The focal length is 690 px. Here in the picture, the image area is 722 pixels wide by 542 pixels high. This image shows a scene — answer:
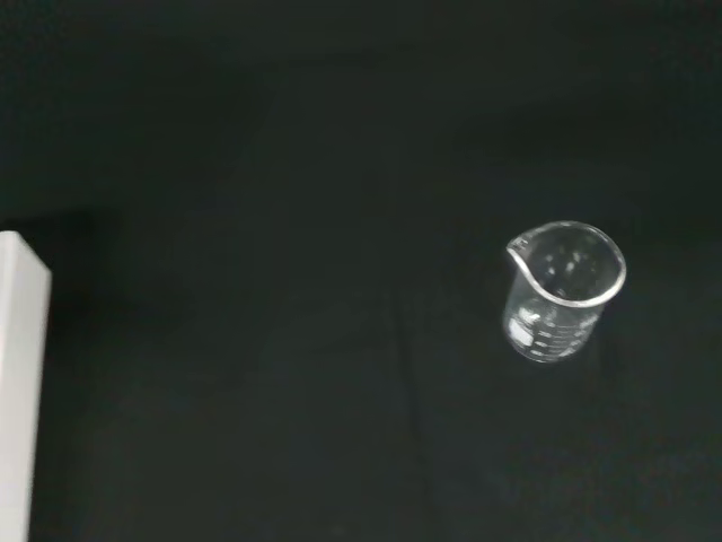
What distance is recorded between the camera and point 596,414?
1.315 feet

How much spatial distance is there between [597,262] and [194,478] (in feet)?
0.84

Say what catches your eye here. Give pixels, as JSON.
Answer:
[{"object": "beaker", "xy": [557, 293]}]

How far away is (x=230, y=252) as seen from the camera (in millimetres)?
466

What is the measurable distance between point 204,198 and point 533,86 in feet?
0.88

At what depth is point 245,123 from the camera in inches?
20.76

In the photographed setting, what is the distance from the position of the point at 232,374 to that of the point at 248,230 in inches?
4.19

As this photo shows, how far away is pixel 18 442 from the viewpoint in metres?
0.37

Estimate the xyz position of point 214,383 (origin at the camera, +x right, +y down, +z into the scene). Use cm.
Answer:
(-9.0, 6.7, 41.6)

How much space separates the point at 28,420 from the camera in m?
0.39

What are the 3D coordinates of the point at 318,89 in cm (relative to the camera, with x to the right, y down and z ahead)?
(-3.6, -14.4, 54.4)

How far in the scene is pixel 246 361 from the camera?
42.3 centimetres

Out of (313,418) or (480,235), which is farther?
(480,235)

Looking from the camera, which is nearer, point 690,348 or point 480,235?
point 690,348

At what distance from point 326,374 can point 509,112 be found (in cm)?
25.3

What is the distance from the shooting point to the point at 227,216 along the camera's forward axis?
48.1 cm

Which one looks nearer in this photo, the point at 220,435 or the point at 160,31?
the point at 220,435

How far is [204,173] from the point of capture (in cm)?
50.2
